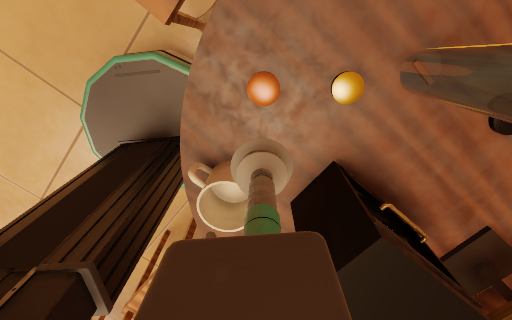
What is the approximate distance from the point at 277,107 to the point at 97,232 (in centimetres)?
41.9

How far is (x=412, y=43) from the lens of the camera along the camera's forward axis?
0.415m

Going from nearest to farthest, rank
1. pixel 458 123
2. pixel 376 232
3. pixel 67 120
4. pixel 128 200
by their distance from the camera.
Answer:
pixel 376 232 → pixel 458 123 → pixel 128 200 → pixel 67 120

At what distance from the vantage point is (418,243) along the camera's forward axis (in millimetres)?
501

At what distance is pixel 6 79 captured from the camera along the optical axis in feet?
3.936

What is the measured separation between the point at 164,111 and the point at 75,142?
64.8 centimetres

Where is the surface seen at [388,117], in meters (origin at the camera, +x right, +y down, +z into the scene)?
(0.230, -0.074, 0.459)

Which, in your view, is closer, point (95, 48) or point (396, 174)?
point (396, 174)

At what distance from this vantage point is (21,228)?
0.554m

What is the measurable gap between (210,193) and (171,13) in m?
0.456

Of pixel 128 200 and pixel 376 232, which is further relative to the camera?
pixel 128 200

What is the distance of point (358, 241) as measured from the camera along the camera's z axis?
1.050ft

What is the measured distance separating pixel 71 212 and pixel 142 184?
16.1 centimetres

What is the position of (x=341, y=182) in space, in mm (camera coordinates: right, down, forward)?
(138, 36, 427)

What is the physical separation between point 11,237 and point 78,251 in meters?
0.180

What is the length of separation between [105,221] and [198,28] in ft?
2.552

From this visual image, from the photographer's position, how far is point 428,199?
51.9cm

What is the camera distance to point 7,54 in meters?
1.157

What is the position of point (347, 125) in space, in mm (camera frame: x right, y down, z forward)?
(162, -61, 468)

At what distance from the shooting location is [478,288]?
598 mm

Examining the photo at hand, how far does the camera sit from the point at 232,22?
414 mm

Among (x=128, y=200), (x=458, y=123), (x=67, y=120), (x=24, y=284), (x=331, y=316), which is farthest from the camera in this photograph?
(x=67, y=120)

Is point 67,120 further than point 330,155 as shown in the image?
Yes
